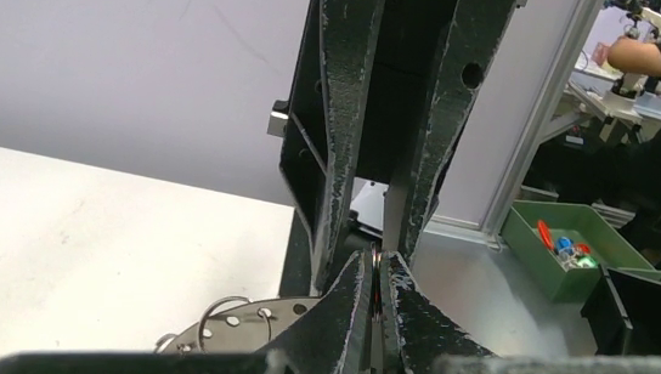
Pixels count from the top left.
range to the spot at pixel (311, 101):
21.2 cm.
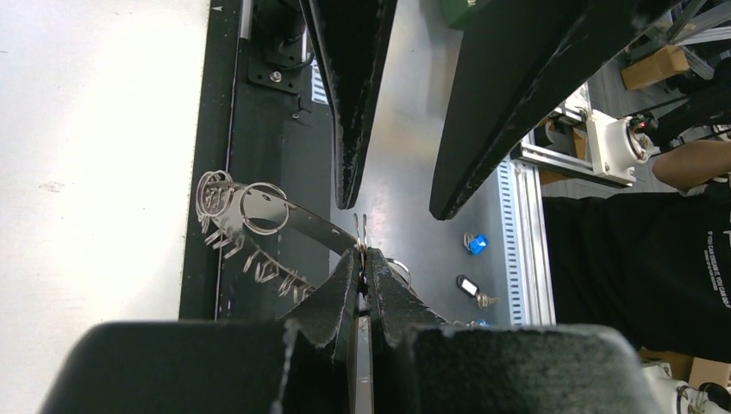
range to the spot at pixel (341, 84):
8.4 cm.
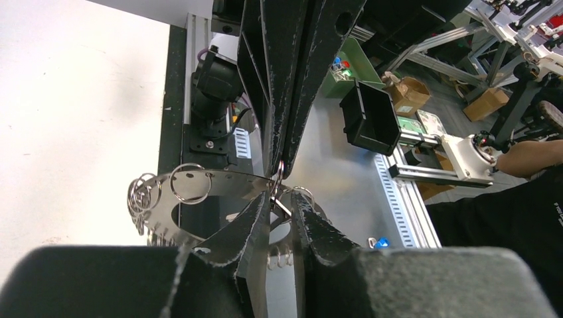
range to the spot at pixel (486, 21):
232.4 cm.
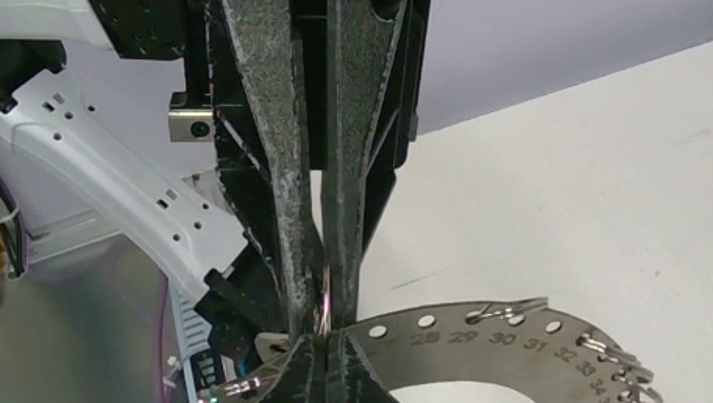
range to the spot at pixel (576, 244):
65.9 cm.
